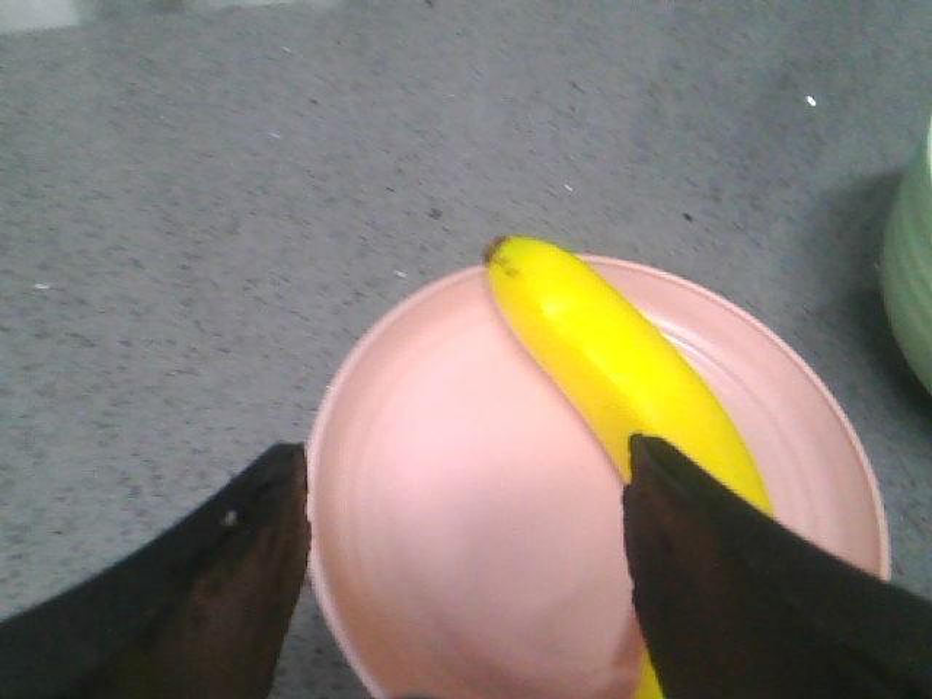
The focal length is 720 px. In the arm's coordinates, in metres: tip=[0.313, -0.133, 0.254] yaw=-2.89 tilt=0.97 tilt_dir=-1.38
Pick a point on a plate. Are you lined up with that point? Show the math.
Plate: at (471, 568)
Spot straight below the gripper: (407, 665)
Gap right in the image ≈ 0.021 m
Gap up in the image ≈ 0.034 m
Image right, in the arm's axes = (cos(yaw), sin(yaw)) = (cos(-2.89), sin(-2.89)) = (-0.969, -0.249)
Image up, in the arm's axes = (-sin(yaw), cos(yaw)) = (0.249, -0.969)
Move = gap right × image right + gap up × image up = 0.021 × (-0.969, -0.249) + 0.034 × (0.249, -0.969) = (-0.012, -0.038) m
Goal = tip + move = (0.313, -0.133) + (-0.012, -0.038) = (0.301, -0.171) m
Length of the move = √((-0.012)² + (-0.038)²) = 0.040 m
Lined up (within 0.02 m)? 0.040 ≥ 0.02, so no
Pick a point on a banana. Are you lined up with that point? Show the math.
Banana: at (616, 367)
Spot straight below the gripper: (407, 665)
Gap right in the image ≈ 0.063 m
Gap up in the image ≈ 0.088 m
Image right, in the arm's axes = (cos(yaw), sin(yaw)) = (cos(-2.89), sin(-2.89)) = (-0.969, -0.249)
Image up, in the arm's axes = (-sin(yaw), cos(yaw)) = (0.249, -0.969)
Move = gap right × image right + gap up × image up = 0.063 × (-0.969, -0.249) + 0.088 × (0.249, -0.969) = (-0.039, -0.101) m
Goal = tip + move = (0.313, -0.133) + (-0.039, -0.101) = (0.274, -0.234) m
Length of the move = √((-0.039)² + (-0.101)²) = 0.108 m
Lined up (within 0.02 m)? 0.108 ≥ 0.02, so no
